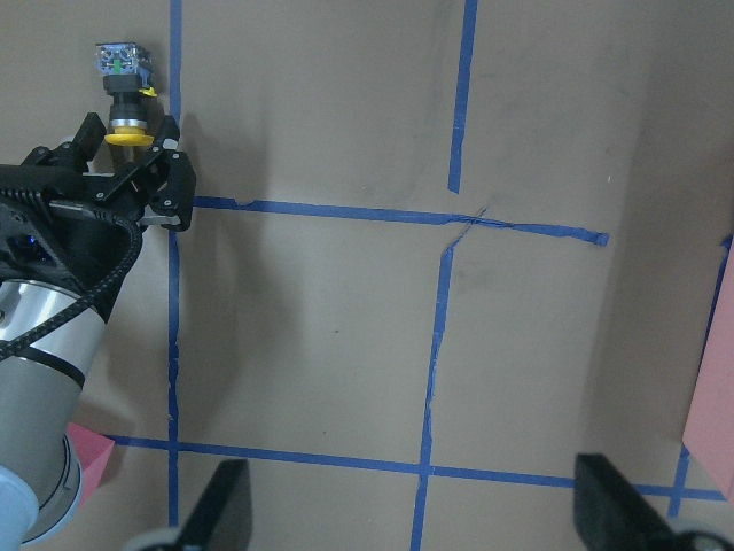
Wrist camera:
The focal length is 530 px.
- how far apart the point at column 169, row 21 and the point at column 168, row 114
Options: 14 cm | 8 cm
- 8 cm
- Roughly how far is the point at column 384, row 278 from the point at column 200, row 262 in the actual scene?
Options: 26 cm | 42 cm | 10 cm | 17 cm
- 17 cm
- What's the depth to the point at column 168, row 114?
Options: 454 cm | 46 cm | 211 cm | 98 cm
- 46 cm
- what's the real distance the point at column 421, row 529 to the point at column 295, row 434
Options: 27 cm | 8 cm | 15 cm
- 15 cm
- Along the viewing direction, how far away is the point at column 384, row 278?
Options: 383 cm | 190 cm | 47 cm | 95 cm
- 47 cm
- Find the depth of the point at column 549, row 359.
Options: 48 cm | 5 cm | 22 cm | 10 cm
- 48 cm
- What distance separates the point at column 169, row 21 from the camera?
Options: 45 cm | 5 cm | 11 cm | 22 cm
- 45 cm
